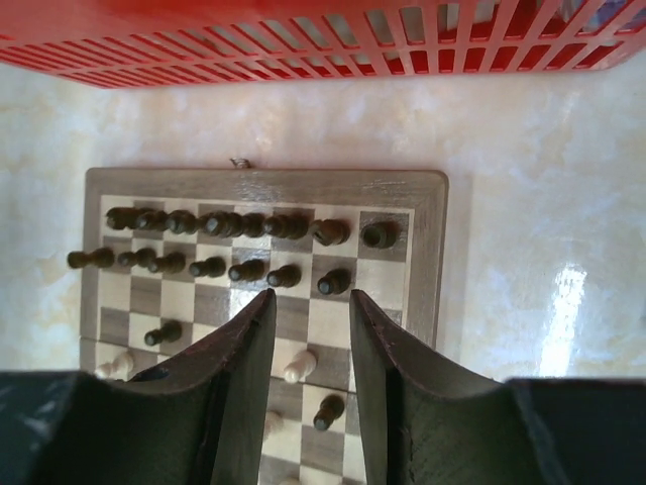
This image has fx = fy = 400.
Operator: Are my fingertips within 20 cm of the dark pawn at x=333, y=406?
Robot: yep
Operator: Which of the board at x=126, y=303 and the pale pawn at x=304, y=364 is closer to the fingertips?
Robot: the pale pawn
